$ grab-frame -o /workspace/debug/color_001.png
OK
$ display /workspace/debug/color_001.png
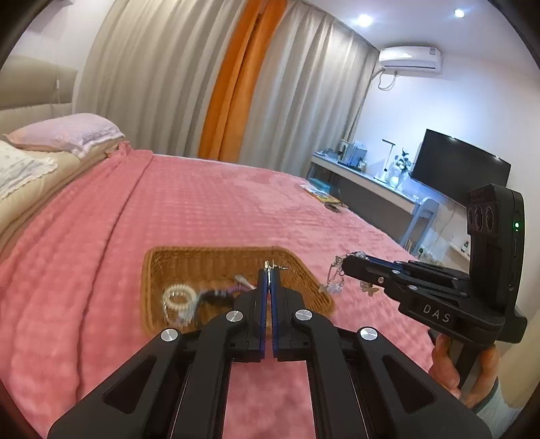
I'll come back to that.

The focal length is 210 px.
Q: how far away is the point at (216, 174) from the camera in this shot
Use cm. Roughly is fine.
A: 106 centimetres.
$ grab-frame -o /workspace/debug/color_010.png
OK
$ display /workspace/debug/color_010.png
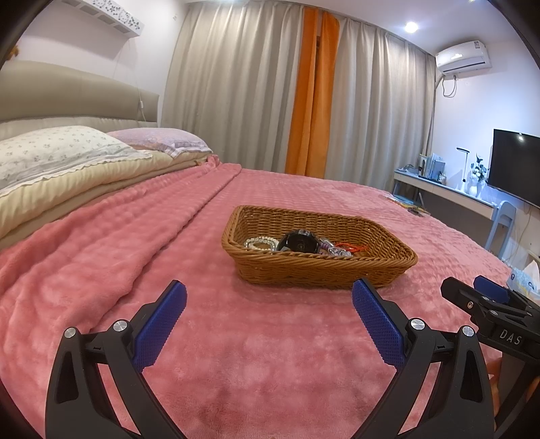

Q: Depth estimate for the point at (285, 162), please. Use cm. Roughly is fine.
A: 200 centimetres.
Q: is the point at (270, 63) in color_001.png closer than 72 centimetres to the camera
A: No.
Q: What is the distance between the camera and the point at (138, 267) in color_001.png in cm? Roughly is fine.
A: 33 centimetres.
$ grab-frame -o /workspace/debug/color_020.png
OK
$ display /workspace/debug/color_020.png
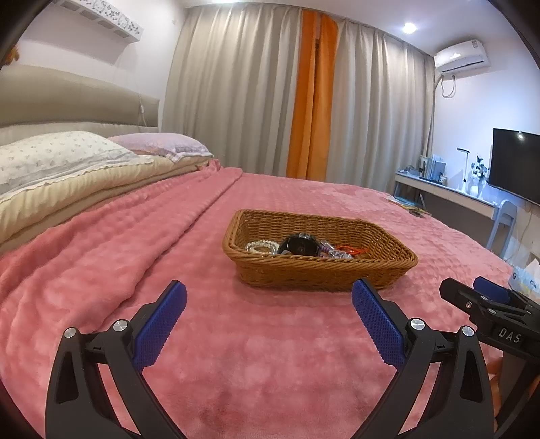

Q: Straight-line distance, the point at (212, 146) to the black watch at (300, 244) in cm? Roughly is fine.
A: 193 centimetres.
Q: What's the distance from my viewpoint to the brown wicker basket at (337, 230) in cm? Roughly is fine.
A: 40 centimetres.
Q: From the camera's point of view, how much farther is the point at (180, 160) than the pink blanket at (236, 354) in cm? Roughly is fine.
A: 65 centimetres.
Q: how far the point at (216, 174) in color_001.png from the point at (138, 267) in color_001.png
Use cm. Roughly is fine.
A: 81 centimetres.
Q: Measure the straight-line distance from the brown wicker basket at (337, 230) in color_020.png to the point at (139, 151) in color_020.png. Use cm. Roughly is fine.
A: 82 centimetres.
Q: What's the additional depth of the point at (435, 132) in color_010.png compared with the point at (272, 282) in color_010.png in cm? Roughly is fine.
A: 149 centimetres.
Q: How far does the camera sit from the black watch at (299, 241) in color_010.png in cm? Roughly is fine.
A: 30 centimetres.
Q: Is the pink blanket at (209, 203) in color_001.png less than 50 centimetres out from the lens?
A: No.
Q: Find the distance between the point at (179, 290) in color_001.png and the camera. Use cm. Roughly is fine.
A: 30 centimetres.
